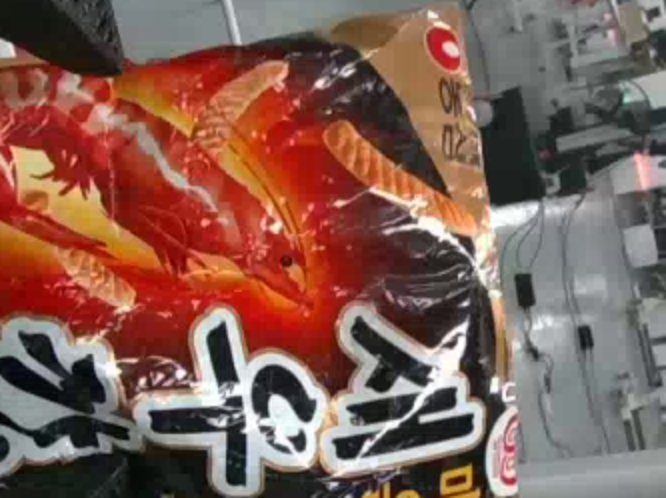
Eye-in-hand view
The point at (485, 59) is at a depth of 439.5 centimeters.
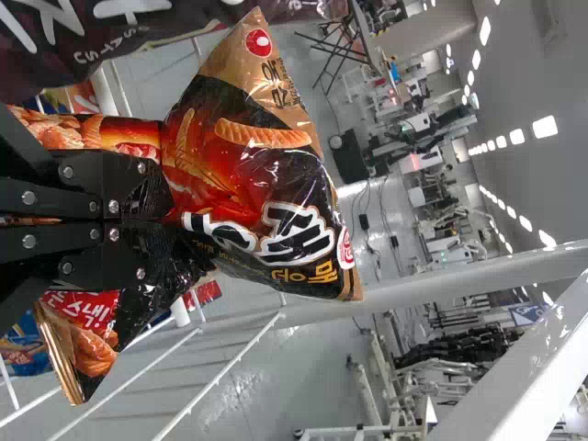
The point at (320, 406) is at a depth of 238.8 centimeters.
